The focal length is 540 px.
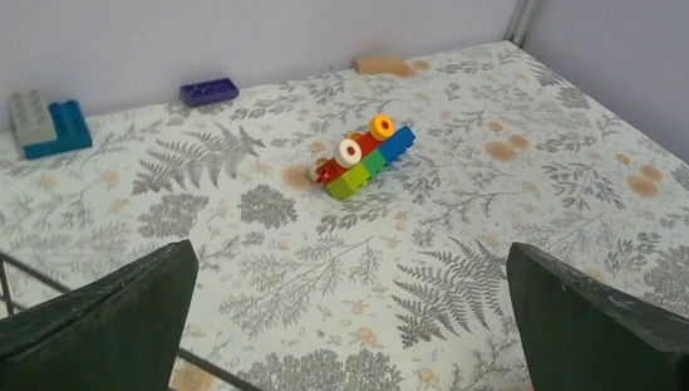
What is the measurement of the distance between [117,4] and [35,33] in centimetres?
8.3

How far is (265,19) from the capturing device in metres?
0.659

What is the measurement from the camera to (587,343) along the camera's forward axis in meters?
0.096

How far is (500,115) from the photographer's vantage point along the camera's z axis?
0.742 meters

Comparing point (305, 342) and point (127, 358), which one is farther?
point (305, 342)

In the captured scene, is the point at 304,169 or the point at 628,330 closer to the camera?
the point at 628,330

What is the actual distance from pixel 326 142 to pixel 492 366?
0.314 m

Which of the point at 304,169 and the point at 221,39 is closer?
the point at 304,169

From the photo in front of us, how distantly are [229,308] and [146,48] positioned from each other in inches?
12.77

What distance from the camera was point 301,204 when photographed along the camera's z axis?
557 mm

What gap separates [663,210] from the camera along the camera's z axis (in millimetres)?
636

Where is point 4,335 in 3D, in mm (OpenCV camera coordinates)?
(-53, 22, 84)

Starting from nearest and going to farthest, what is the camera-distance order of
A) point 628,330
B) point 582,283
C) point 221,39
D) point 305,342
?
point 628,330
point 582,283
point 305,342
point 221,39

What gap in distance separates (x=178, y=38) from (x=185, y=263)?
20.91 inches

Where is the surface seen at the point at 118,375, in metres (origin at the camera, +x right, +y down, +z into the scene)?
(-0.044, 0.035, 0.105)

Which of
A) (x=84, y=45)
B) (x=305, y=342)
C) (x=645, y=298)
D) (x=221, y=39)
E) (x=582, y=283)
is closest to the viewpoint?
(x=582, y=283)

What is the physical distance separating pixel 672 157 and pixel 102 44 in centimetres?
73.2

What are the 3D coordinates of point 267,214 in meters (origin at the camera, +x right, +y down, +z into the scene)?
(-0.076, 0.019, 0.540)

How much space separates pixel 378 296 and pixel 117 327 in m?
0.395

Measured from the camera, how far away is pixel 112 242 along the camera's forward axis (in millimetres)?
489

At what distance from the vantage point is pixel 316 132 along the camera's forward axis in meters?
0.650

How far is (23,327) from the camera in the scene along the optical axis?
0.087 metres

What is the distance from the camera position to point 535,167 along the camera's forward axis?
662 millimetres
